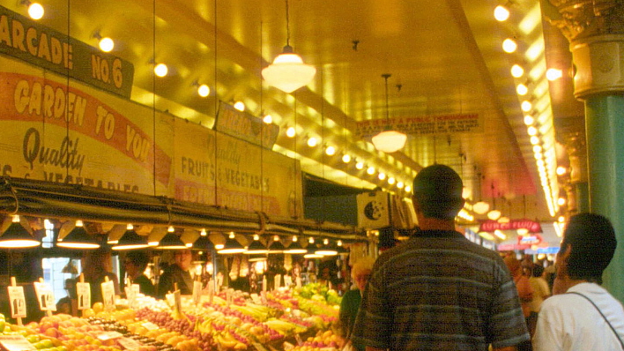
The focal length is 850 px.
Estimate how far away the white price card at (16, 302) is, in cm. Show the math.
Edges: (15, 284), (20, 320)
Actual span ≈ 32.5 cm
Span in pixels = sqrt((20 - 15)^2 + (320 - 284)^2) = 36 px
Distance = focal length * actual span / span in pixels = 850 * 32.5 / 36 = 767.4 cm
